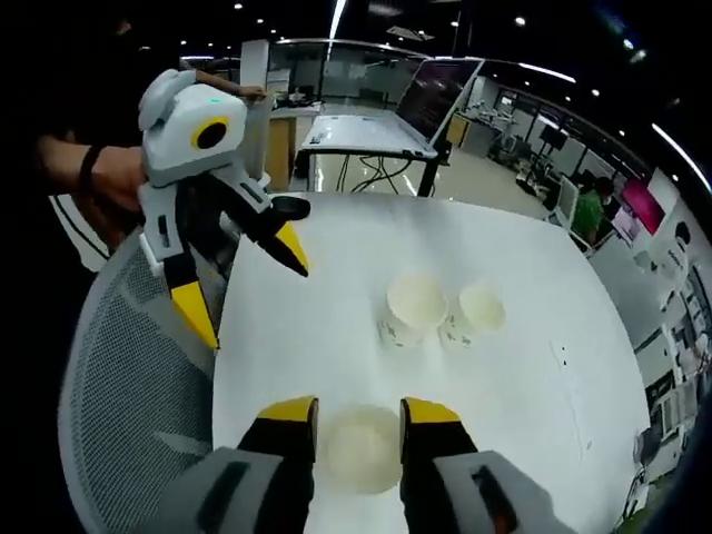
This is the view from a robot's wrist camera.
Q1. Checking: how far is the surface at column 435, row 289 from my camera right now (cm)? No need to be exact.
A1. 27 cm or so.

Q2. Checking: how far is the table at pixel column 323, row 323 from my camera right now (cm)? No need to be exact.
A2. Its depth is about 31 cm.

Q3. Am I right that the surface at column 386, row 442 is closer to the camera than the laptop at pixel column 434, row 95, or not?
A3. yes

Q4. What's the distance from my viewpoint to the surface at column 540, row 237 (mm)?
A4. About 600 mm from the camera.

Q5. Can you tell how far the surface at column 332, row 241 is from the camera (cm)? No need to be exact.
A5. 42 cm.

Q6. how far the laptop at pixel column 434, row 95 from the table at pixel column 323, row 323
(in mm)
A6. Best guess: 533 mm.

